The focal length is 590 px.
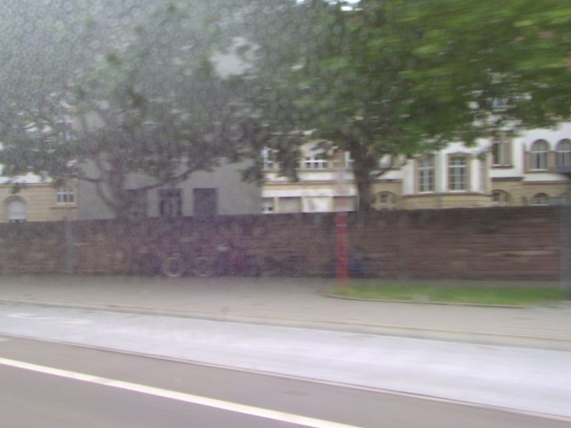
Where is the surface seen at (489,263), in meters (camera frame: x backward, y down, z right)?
(-19.95, 1.56, 6.44)

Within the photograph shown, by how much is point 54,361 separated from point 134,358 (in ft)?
3.81

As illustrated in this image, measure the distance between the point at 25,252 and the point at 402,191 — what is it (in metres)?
33.8

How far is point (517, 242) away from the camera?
1983 centimetres

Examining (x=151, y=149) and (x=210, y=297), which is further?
(x=151, y=149)

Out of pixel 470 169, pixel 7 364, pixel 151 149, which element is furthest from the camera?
pixel 470 169

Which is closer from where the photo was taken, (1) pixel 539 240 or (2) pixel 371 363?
(2) pixel 371 363

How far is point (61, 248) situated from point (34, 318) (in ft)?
38.4

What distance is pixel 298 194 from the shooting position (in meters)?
50.0

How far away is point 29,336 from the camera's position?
34.4ft

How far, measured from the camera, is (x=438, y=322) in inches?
414

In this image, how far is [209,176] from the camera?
33835 millimetres

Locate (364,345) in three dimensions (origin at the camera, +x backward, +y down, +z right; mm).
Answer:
(-9360, 1967, 1209)

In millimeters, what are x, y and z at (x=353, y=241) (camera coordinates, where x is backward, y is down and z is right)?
(-20787, 923, 2254)

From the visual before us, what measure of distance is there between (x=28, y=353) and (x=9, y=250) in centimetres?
1801

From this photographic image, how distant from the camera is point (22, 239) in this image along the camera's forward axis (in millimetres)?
24561

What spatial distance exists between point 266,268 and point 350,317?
1023 cm

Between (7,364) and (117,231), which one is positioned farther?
(117,231)

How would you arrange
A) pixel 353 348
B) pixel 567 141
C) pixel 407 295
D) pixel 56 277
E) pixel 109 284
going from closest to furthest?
1. pixel 353 348
2. pixel 407 295
3. pixel 109 284
4. pixel 56 277
5. pixel 567 141

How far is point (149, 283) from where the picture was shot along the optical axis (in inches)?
762

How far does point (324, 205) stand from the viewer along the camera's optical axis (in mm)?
50349

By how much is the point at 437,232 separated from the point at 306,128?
6.47m

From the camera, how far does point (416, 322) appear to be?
10448 mm
